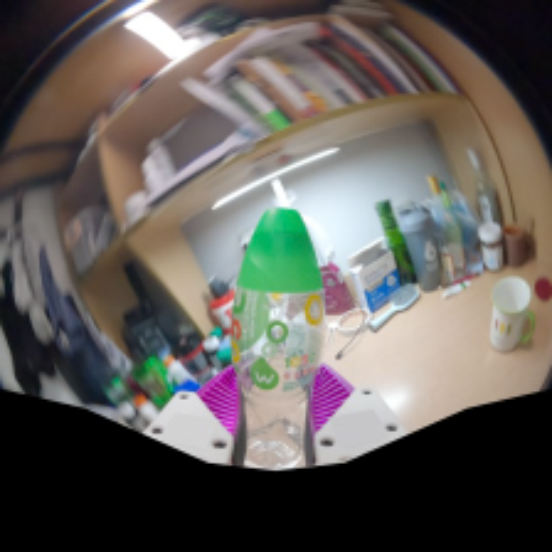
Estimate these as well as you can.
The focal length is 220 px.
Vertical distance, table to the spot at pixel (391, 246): 12.6 centimeters
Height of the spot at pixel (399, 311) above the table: 0.0 centimeters
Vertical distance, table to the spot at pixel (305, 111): 49.4 centimeters
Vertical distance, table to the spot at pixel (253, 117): 54.6 centimeters
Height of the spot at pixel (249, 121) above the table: 53.0 centimeters
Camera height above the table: 31.2 centimeters
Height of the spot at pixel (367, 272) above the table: 11.1 centimeters
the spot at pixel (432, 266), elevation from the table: 6.9 centimeters
